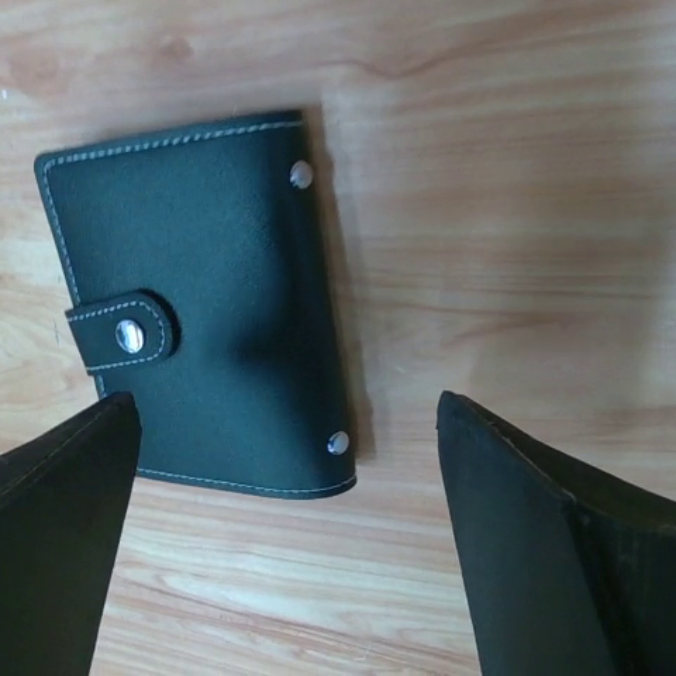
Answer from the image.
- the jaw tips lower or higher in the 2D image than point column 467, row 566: higher
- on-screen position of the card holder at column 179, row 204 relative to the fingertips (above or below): above
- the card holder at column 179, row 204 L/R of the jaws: left
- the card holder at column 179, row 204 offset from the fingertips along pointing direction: 4.4 centimeters
